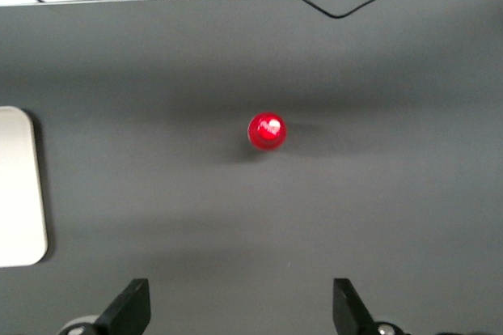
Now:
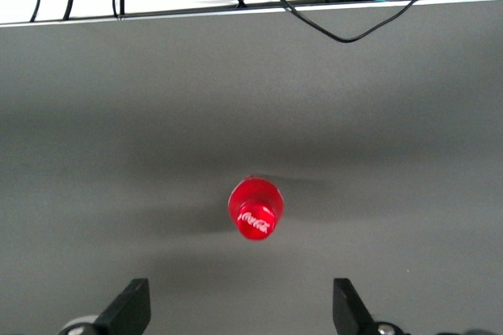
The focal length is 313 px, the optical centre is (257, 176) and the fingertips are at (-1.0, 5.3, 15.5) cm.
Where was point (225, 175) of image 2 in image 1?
[241, 121]
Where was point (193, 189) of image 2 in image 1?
[216, 131]
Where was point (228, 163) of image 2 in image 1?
[244, 111]
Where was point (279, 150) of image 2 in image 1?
[284, 101]
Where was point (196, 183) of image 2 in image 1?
[218, 126]
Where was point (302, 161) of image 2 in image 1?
[302, 110]
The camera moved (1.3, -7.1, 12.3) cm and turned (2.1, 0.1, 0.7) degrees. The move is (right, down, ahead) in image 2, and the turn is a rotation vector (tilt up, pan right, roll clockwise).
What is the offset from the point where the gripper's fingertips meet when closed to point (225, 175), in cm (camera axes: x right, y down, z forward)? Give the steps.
Same point in image 1: (241, 121)
Lens distortion: small
Corrected for the turn = (241, 121) rotated by (-2.1, -0.1, -0.7) degrees = (240, 133)
Shift in y = 133 − 175 = -42 px
Pixels from centre = 133 − 176 = -43 px
Depth = (focal length × move down − pixels from centre × move ahead) ÷ shift = (313 × (-7.1) − (-43) × 12.3) ÷ (-42) = (-2222.3 − (-528.9)) ÷ (-42) = -1693.4 ÷ (-42) = 40.3 cm
Right of the camera = (x − centre x) × depth ÷ focal length = (225 − 257) × 40.3 ÷ 313 = -4.1 cm
Down from the camera = (y − centre y) × depth ÷ focal length = (175 − 176) × 40.3 ÷ 313 = -0.1 cm
Offset = (right, down, depth) − fingertips = (-4.1, -0.1, 40.3) − (-1.0, 5.3, 15.5) = (-3.1, -5.4, 24.8) cm
Would the fingertips close on that exact spot? no
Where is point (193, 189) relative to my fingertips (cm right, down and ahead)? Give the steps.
Same point in image 1: (216, 131)
Lens distortion: small
Corrected for the turn = (216, 131) rotated by (-2.1, -0.1, -0.7) degrees = (215, 143)
Shift in y = 143 − 189 = -46 px
Pixels from centre = 143 − 176 = -33 px
Depth = (focal length × move down − pixels from centre × move ahead) ÷ shift = (313 × (-7.1) − (-33) × 12.3) ÷ (-46) = (-2222.3 − (-405.9)) ÷ (-46) = -1816.4 ÷ (-46) = 39.5 cm
Right of the camera = (x − centre x) × depth ÷ focal length = (193 − 257) × 39.5 ÷ 313 = -8.1 cm
Down from the camera = (y − centre y) × depth ÷ focal length = (189 − 176) × 39.5 ÷ 313 = 1.6 cm
Offset = (right, down, depth) − fingertips = (-8.1, 1.6, 39.5) − (-1.0, 5.3, 15.5) = (-7.1, -3.7, 24.0) cm
Would the fingertips close on that exact spot? no
